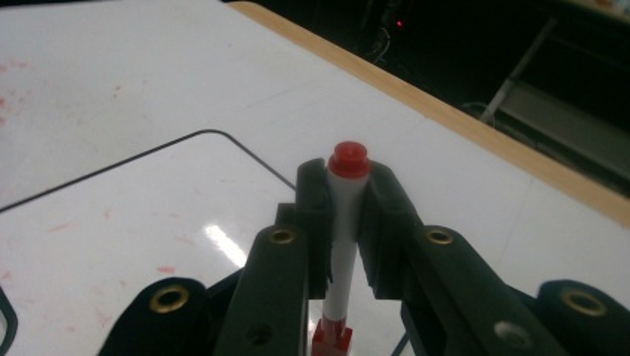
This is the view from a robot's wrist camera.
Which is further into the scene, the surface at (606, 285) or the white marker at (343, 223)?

the surface at (606, 285)

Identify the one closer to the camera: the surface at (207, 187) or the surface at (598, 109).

the surface at (207, 187)

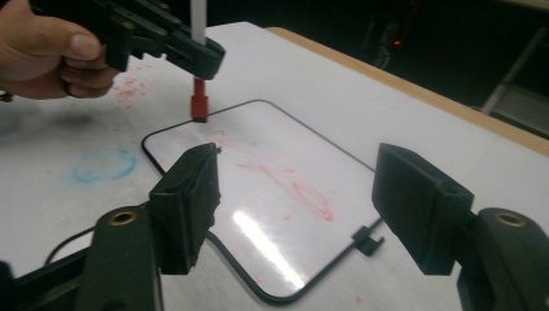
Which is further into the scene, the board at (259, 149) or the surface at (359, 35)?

the surface at (359, 35)

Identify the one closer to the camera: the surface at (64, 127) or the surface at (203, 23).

the surface at (203, 23)

